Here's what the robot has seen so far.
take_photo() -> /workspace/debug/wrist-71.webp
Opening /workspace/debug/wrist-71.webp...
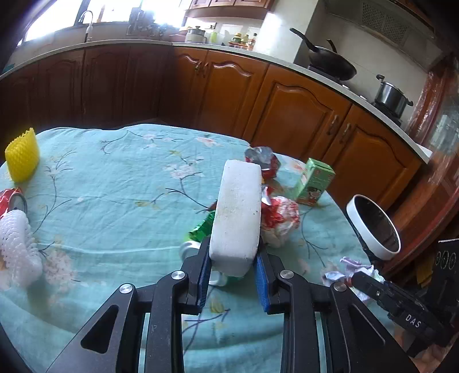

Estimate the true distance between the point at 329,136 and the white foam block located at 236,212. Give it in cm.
82.1 cm
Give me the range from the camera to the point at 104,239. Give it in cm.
16.5 cm
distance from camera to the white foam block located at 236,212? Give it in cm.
11.2 cm
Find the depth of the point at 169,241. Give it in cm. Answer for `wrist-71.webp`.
19.7 cm
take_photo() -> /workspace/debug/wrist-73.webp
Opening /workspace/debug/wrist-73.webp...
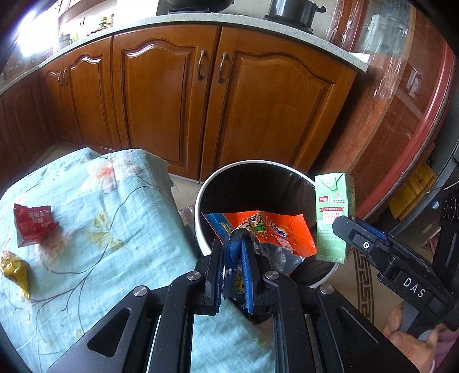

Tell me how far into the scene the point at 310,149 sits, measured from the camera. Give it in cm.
62.7 cm
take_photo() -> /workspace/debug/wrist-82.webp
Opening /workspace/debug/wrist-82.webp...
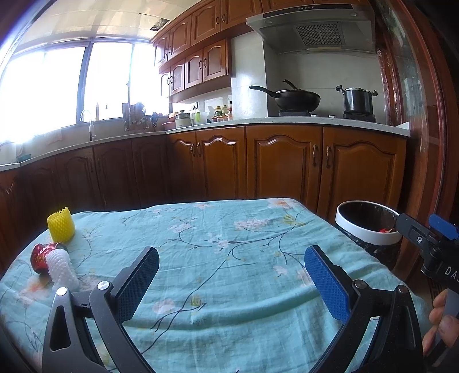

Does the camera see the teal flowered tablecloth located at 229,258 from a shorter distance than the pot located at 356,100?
Yes
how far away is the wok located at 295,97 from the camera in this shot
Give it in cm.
92.7 cm
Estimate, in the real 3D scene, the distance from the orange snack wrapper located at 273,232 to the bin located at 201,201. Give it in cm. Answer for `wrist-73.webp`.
10.7 cm
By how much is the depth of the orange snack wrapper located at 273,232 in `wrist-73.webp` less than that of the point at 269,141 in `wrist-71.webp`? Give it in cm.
80.9 cm
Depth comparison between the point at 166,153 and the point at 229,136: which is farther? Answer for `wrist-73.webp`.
The point at 166,153
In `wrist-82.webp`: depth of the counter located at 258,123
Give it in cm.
96.2 cm
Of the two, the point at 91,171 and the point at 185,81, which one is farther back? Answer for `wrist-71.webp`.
The point at 185,81
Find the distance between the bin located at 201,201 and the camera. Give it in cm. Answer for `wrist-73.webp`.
20.6 cm
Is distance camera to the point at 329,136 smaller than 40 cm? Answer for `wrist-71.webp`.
No
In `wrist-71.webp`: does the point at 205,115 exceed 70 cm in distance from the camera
Yes
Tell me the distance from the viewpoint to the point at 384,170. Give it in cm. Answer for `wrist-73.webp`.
32.1 cm
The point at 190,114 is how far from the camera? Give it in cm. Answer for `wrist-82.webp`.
169.5 cm
